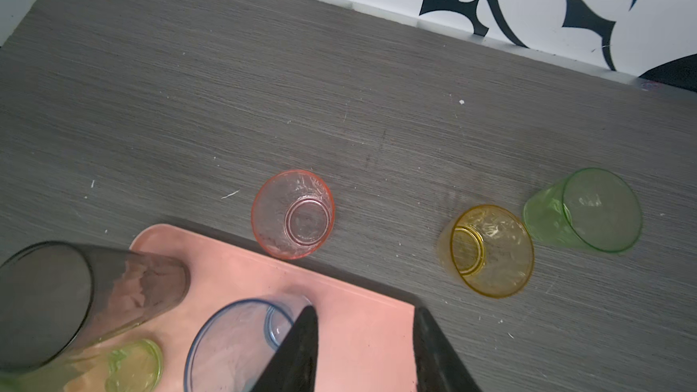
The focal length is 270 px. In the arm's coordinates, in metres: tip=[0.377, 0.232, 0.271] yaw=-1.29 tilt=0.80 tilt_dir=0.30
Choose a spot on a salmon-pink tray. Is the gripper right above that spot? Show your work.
Salmon-pink tray: at (366, 361)
Spot straight below the gripper: (370, 279)
Gap right in the picture ≈ -0.005 m
Gap up in the picture ≈ -0.084 m
Picture right, in the arm's axes = (cos(yaw), sin(yaw)) = (cos(-1.29), sin(-1.29)) = (0.277, -0.961)
Picture up, in the arm's axes = (-sin(yaw), cos(yaw)) = (0.961, 0.277)
Move = gap right * picture right + gap up * picture up = -0.005 * (0.277, -0.961) + (-0.084) * (0.961, 0.277) = (-0.082, -0.018) m
Target = tip + move = (0.377, 0.232) + (-0.082, -0.018) = (0.295, 0.214) m
Length of the move = sqrt((-0.082)^2 + (-0.018)^2) = 0.084 m
Lined up (within 0.02 m)? 0.084 >= 0.02, so no
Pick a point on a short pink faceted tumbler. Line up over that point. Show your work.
Short pink faceted tumbler: at (296, 212)
Spot straight below the gripper: (370, 279)
Gap right in the picture ≈ -0.097 m
Gap up in the picture ≈ 0.079 m
Picture right, in the arm's axes = (cos(yaw), sin(yaw)) = (cos(-1.29), sin(-1.29)) = (0.277, -0.961)
Picture up, in the arm's axes = (-sin(yaw), cos(yaw)) = (0.961, 0.277)
Move = gap right * picture right + gap up * picture up = -0.097 * (0.277, -0.961) + 0.079 * (0.961, 0.277) = (0.049, 0.115) m
Target = tip + move = (0.377, 0.232) + (0.049, 0.115) = (0.426, 0.347) m
Length of the move = sqrt(0.049^2 + 0.115^2) = 0.125 m
Lined up before the move (within 0.02 m)? 0.125 >= 0.02, so no
